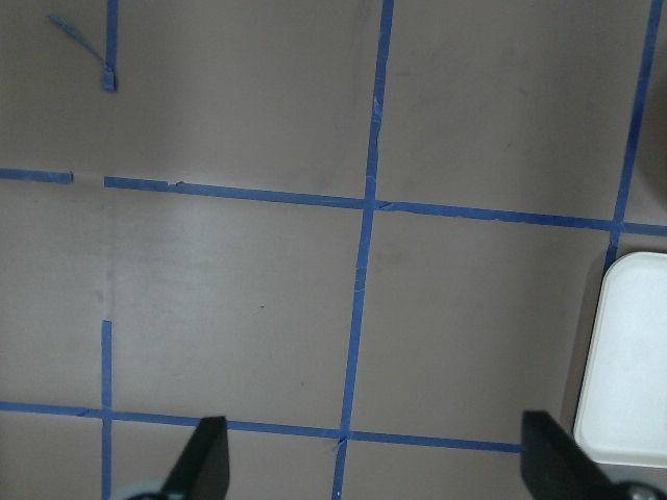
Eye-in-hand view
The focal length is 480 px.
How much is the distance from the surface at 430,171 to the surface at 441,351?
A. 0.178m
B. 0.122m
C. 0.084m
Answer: A
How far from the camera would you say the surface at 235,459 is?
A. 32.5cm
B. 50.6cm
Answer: B
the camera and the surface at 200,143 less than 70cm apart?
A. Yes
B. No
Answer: A
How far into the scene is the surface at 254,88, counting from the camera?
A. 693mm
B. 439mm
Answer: B
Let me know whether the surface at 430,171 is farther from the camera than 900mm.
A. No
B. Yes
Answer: A
